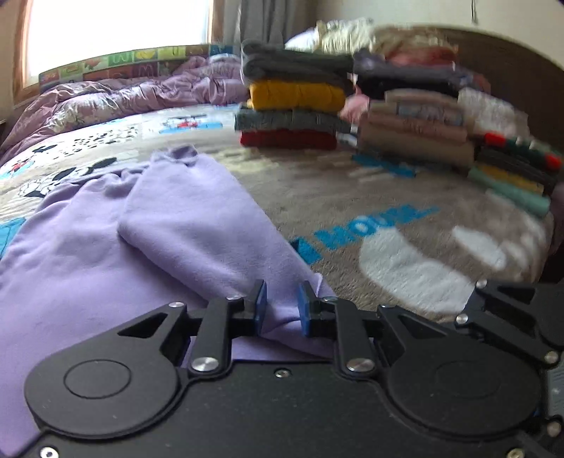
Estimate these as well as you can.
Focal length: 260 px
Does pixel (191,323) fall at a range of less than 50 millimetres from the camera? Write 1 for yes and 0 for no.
0
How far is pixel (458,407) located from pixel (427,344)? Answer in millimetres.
~25 millimetres
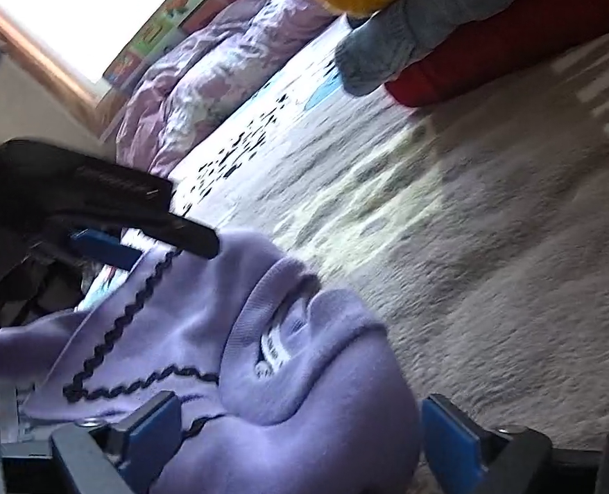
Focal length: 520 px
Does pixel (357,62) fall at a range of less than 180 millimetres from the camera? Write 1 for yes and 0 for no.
0
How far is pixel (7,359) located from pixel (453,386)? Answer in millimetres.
~233 millimetres
